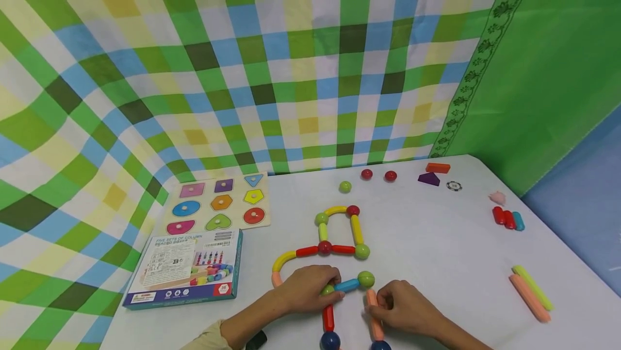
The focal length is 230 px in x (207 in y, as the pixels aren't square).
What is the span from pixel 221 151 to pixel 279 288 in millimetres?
448

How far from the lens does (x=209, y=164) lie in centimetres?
71.1

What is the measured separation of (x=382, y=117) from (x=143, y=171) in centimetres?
65.6

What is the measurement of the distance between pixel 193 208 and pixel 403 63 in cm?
68.5

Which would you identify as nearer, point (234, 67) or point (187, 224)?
point (234, 67)

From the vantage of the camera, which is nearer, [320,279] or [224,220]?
[320,279]

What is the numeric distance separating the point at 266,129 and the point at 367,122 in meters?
0.276

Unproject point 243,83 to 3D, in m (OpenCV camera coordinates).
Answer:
(-0.145, -0.234, 0.520)

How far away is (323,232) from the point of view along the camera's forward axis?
566 millimetres

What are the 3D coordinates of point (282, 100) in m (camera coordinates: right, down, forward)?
(-0.060, -0.206, 0.563)

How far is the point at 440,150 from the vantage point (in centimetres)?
74.7

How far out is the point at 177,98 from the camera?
1.772 ft

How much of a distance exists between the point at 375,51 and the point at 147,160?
2.098 feet

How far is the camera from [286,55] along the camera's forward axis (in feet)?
1.564

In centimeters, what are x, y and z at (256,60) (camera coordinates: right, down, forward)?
(-10.6, -27.3, 48.5)

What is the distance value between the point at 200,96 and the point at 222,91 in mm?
54

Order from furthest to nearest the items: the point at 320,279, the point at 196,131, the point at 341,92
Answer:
the point at 196,131 → the point at 341,92 → the point at 320,279

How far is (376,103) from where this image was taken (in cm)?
57.2

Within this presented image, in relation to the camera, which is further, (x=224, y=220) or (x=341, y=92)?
(x=224, y=220)

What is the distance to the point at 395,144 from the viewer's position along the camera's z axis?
688 millimetres

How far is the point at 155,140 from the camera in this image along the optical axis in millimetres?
615

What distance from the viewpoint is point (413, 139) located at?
685 millimetres

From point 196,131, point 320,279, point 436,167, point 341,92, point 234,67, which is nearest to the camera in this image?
point 320,279
